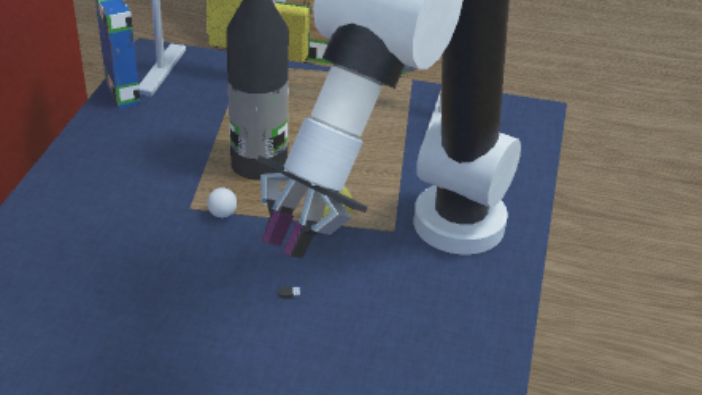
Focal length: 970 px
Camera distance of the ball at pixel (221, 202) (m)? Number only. 1.37
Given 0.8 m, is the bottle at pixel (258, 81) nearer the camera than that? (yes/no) No
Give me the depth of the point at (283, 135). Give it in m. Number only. 1.44
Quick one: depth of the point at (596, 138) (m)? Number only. 2.88
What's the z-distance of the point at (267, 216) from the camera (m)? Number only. 1.40
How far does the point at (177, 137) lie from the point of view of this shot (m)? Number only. 1.55
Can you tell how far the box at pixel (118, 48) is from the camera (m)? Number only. 1.53
